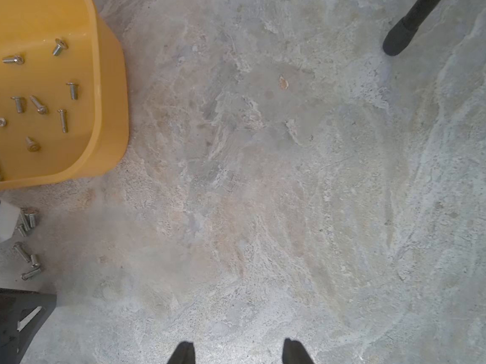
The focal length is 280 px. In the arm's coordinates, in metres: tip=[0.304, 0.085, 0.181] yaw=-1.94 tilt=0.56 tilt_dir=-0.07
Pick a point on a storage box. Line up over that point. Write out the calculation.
Storage box: pixel (108, 108)
Spot straight below the gripper: (273, 264)
Offset right in the image ≈ -0.131 m
Offset up in the image ≈ 0.123 m
Image right, in the arm's axes = (cos(yaw), sin(yaw)) = (cos(-1.94), sin(-1.94)) = (-0.361, -0.933)
Image up, in the arm's axes = (-sin(yaw), cos(yaw)) = (0.933, -0.361)
Move = offset right · image right + offset up · image up = -0.131 · (-0.361, -0.933) + 0.123 · (0.933, -0.361) = (0.162, 0.078) m
New position = tip + move = (0.304, 0.085) + (0.162, 0.078) = (0.466, 0.163) m
Length of the move = √(0.162² + 0.078²) = 0.180 m
Lined up before the move (within 0.02 m)? 0.180 ≥ 0.02, so no
